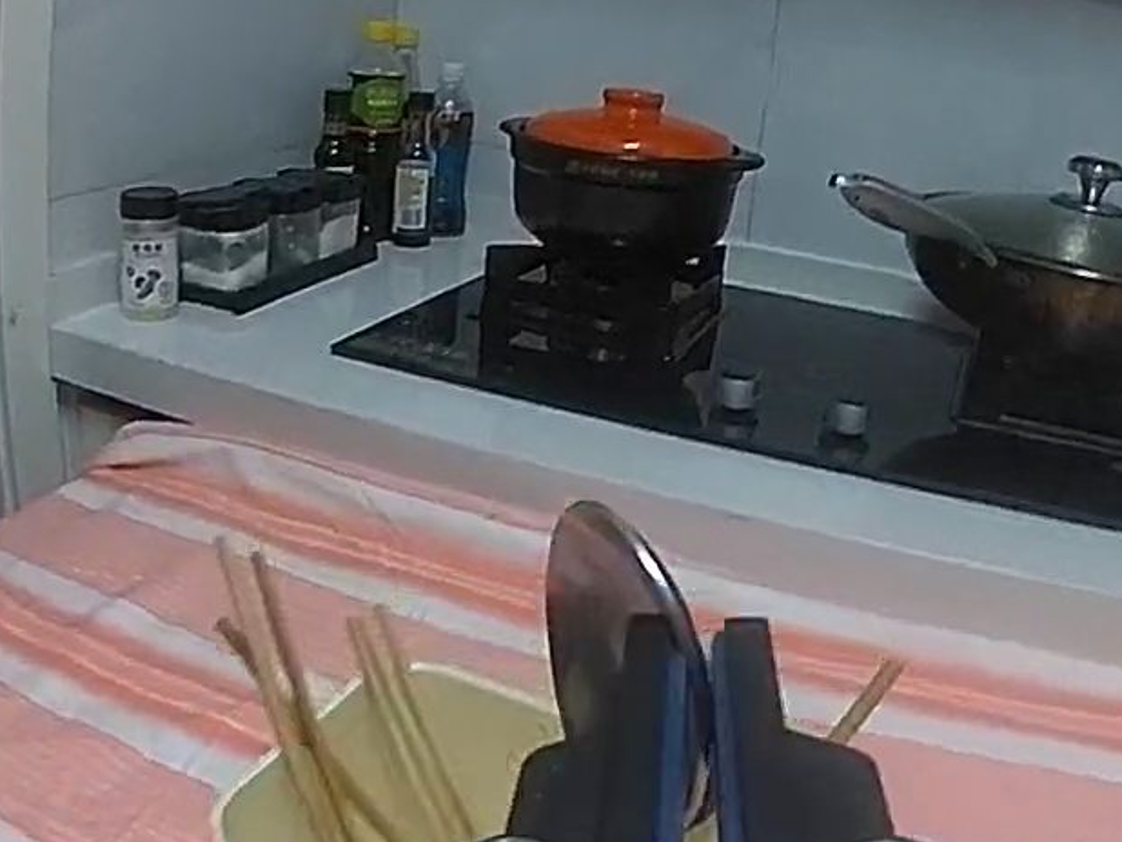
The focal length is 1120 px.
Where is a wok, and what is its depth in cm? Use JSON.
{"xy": [1068, 276], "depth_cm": 80.0}
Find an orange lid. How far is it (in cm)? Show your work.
Location: (623, 129)
Opposite edges: (542, 114), (716, 131)
Size in pixels = sqrt((716 - 542)^2 + (131 - 114)^2) = 175 px
True size ≈ 16.2 cm
Distance from the camera = focal length * true size / size in pixels = 1120 * 16.2 / 175 = 103.7 cm
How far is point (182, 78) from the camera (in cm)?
98.1
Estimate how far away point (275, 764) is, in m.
0.342
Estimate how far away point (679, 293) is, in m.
1.041
